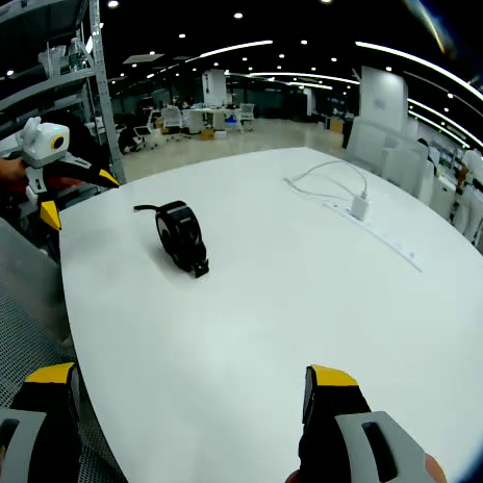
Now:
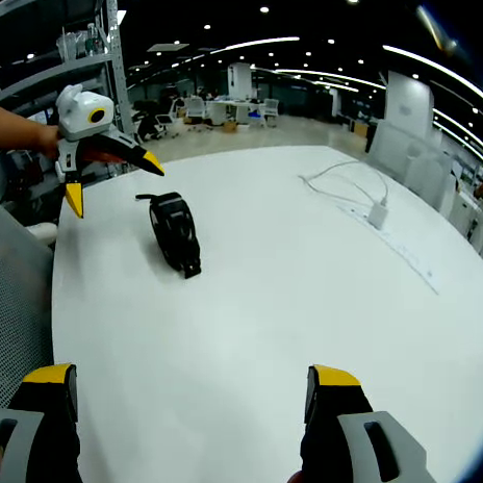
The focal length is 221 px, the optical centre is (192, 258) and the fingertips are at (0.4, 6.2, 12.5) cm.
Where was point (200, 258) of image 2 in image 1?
[207, 258]
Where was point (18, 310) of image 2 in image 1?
[32, 324]
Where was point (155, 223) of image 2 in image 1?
[163, 229]
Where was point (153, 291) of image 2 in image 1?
[164, 292]
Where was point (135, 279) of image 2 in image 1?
[146, 281]
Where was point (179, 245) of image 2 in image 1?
[187, 248]
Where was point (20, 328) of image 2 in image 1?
[38, 341]
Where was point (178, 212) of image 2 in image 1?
[186, 218]
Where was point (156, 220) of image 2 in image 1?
[165, 226]
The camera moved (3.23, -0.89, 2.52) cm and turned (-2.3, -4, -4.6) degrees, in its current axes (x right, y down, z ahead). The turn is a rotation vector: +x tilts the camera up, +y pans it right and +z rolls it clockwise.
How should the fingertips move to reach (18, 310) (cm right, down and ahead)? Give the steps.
Match in image 1: (32, 324)
Lens distortion: too large to triangulate
Depth ≈ 22.0 cm
Right of the camera ≈ -23.2 cm
Down from the camera ≈ 7.0 cm
From the fingertips = (right, down, depth) - fingertips = (-23.2, 7.0, 22.0) - (0.4, 6.2, 12.5) = (-23.6, 0.8, 9.5) cm
Between the fingers? no
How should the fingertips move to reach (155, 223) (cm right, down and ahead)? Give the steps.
Match in image 1: (163, 229)
Lens distortion: small
Corrected for the turn = (163, 229) rotated by (2.3, 4, 4.6) degrees = (181, 219)
Shift in x = 181 - 155 = 26 px
Pixels from centre = 181 - 192 = -11 px
Depth = (focal length * move right - pixels from centre * move ahead) / shift = (221 * 3.23 - (-11) * 2.52) / 26 = (713.83 - (-27.72)) / 26 = 741.55 / 26 = 28.5 cm
Right of the camera ≈ -4.9 cm
Down from the camera ≈ -4.6 cm
From the fingertips = (right, down, depth) - fingertips = (-4.9, -4.6, 28.5) - (0.4, 6.2, 12.5) = (-5.3, -10.8, 16.0) cm
Between the fingers? no
